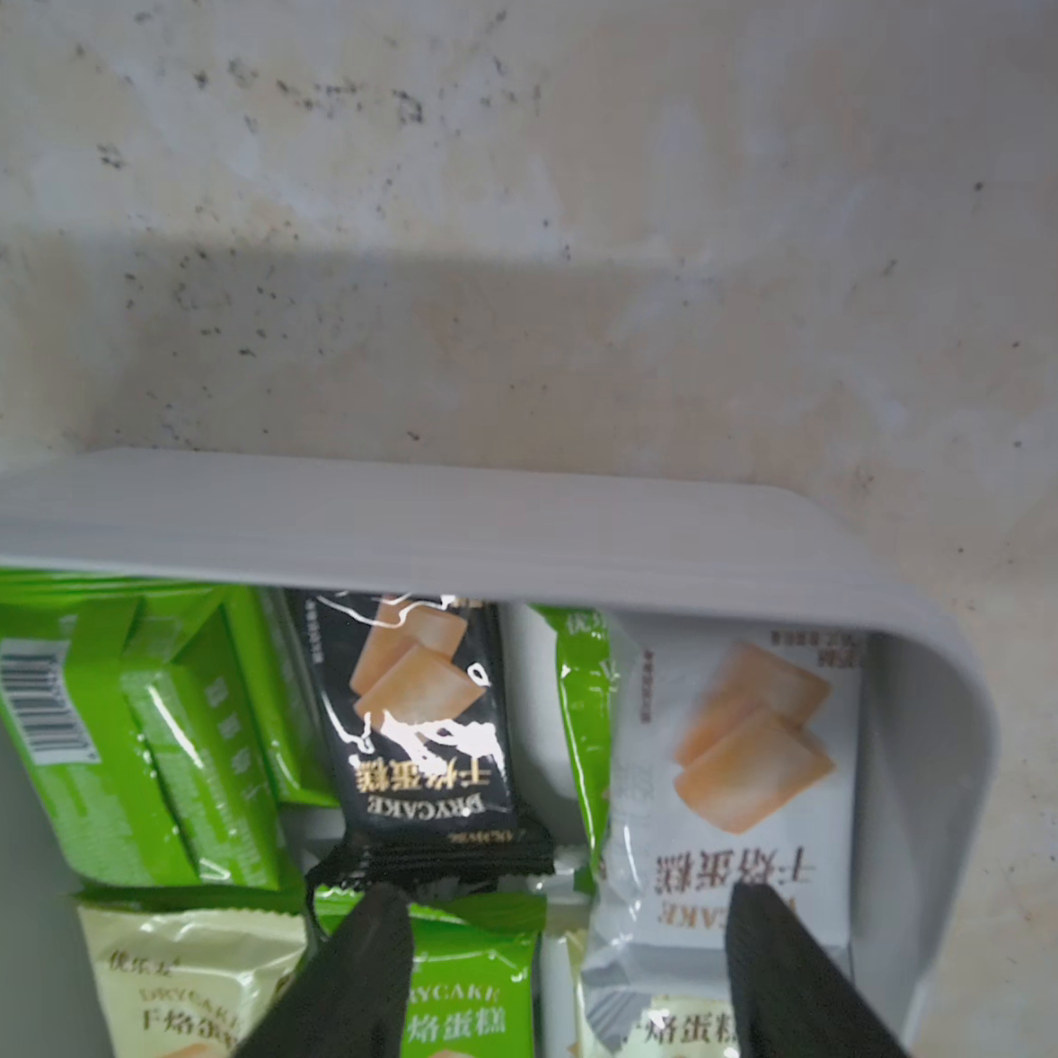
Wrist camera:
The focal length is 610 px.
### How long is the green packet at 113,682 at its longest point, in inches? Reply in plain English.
Approximately 2.4 inches.

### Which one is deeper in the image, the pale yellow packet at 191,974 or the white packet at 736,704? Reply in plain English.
The pale yellow packet is further.

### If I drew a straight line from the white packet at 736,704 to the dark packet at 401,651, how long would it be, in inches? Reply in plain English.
My estimate is 2.6 inches.

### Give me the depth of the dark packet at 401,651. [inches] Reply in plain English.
That's 4.9 inches.

